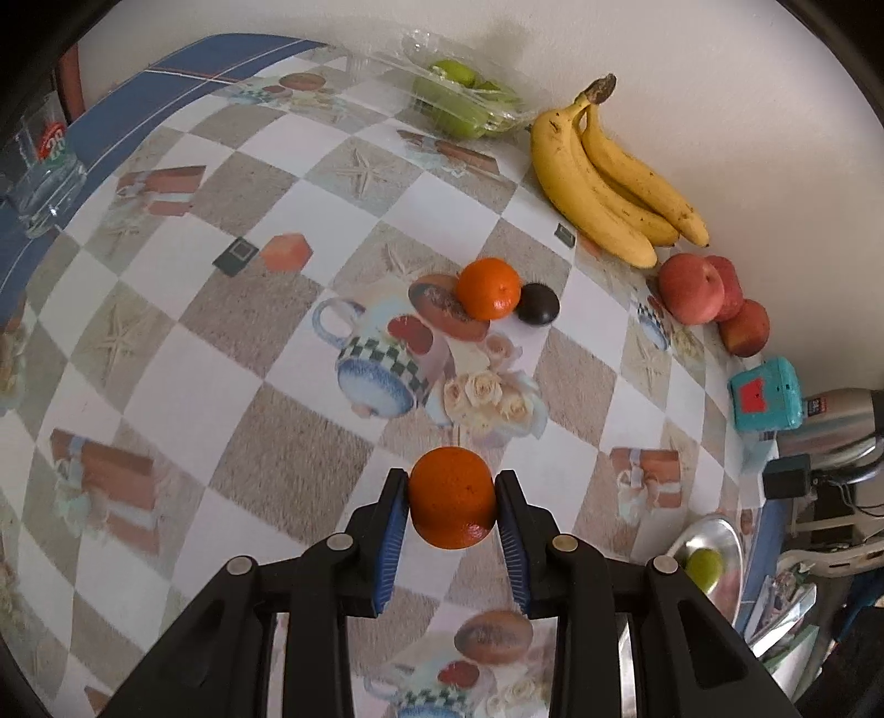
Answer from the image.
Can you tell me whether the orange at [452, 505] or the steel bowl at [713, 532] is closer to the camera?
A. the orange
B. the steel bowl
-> A
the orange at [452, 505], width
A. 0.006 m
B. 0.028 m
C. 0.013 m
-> B
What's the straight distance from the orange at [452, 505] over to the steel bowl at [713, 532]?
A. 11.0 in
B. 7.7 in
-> A
